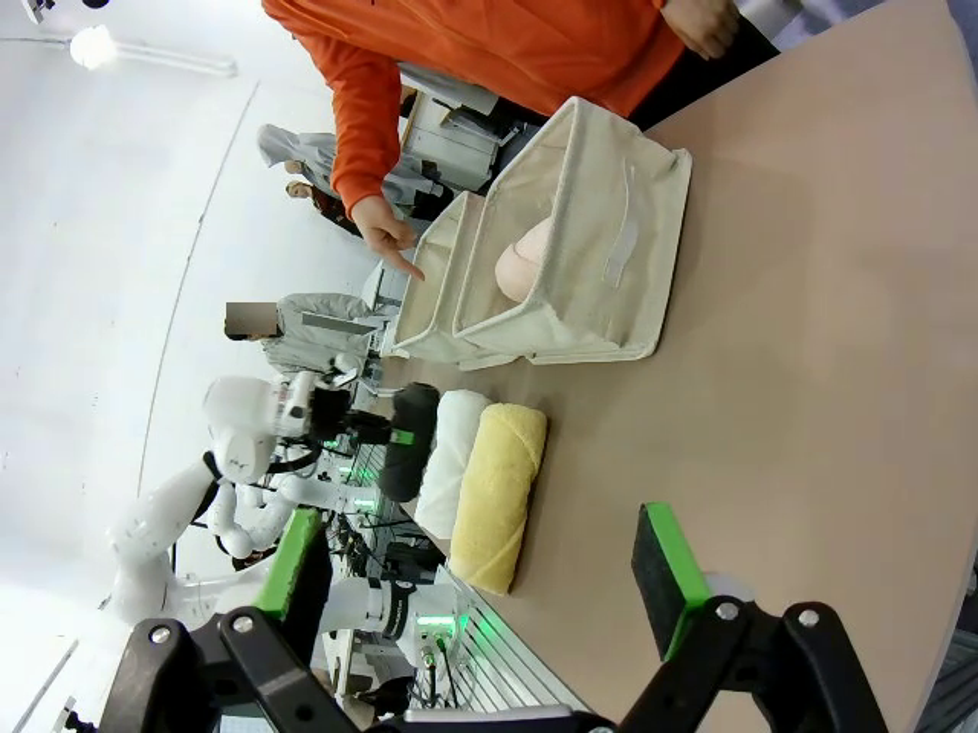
With the gripper opened to 3 centimeters, will the yellow towel fit between the fingers? Reply YES or NO.
NO
How long is the yellow towel at its longest point? A rough figure will do.
21 centimeters
What distance is the yellow towel from the camera at? A rough figure will do.
61 centimeters
